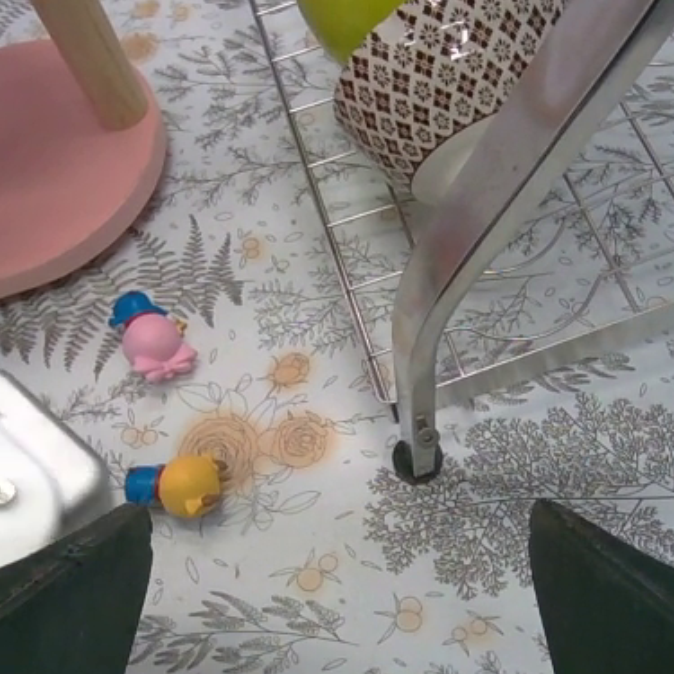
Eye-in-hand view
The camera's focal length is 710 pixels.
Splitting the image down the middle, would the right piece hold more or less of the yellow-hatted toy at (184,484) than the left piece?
less
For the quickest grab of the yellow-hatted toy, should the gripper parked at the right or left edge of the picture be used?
left
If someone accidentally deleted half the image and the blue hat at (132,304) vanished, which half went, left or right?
left
